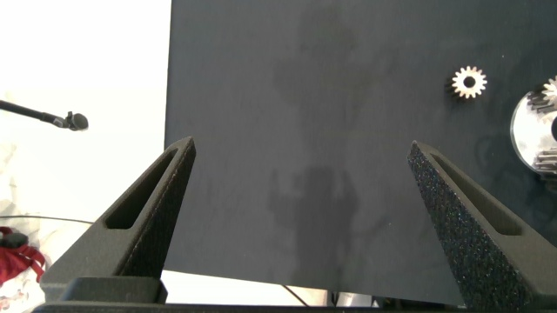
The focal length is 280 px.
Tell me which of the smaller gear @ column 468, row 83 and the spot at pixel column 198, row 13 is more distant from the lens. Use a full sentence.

Measured from the camera, the farther of the smaller gear @ column 468, row 83 and the spot at pixel column 198, row 13 is the spot at pixel column 198, row 13.

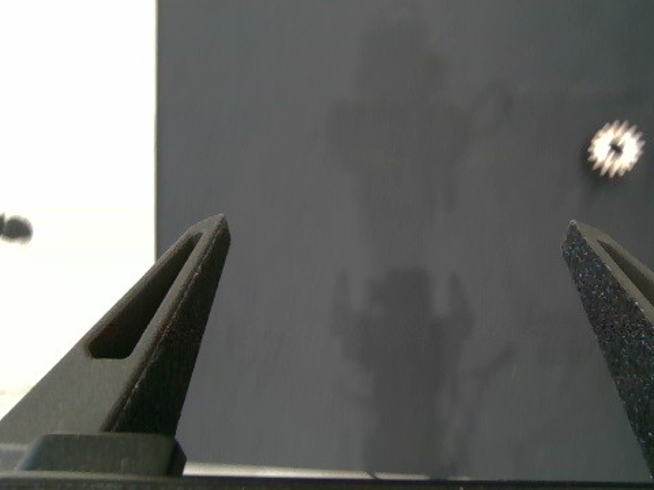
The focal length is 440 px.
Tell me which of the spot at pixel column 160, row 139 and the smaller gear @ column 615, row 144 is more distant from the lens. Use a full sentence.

Measured from the camera, the farther of the spot at pixel column 160, row 139 and the smaller gear @ column 615, row 144 is the spot at pixel column 160, row 139.

